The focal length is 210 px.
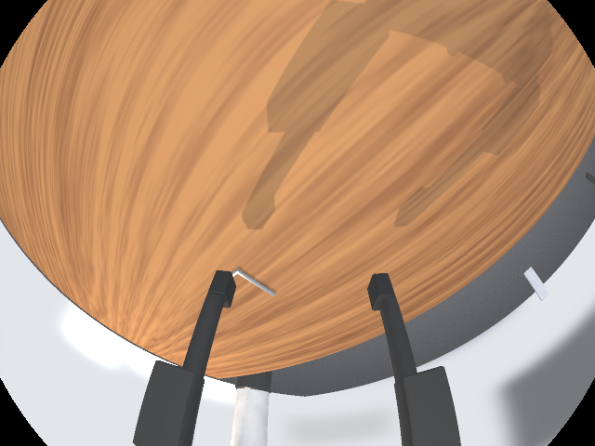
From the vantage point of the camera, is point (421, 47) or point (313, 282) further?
point (313, 282)

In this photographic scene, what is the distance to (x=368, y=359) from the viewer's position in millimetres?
2195

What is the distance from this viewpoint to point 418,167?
0.093 metres

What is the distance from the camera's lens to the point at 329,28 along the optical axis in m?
0.057

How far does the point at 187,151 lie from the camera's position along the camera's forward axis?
3.49 inches

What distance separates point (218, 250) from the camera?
0.126 metres

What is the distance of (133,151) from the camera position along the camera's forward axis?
8.6cm

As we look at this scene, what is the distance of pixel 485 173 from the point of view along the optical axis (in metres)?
0.091

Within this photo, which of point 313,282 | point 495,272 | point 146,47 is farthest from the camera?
point 495,272

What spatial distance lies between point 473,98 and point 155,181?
7.05 inches

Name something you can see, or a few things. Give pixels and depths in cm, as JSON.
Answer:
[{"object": "hex key", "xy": [253, 282], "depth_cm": 14.0}]

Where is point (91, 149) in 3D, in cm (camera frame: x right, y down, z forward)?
(-13.1, -4.7, 8.0)

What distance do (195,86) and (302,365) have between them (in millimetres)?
2889

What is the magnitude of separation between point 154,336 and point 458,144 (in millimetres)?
422

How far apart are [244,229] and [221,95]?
7.3 cm

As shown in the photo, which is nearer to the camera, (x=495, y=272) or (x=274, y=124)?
(x=274, y=124)

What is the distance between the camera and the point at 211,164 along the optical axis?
0.093m

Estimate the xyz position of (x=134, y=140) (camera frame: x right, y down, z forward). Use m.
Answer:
(-0.088, -0.044, 0.082)
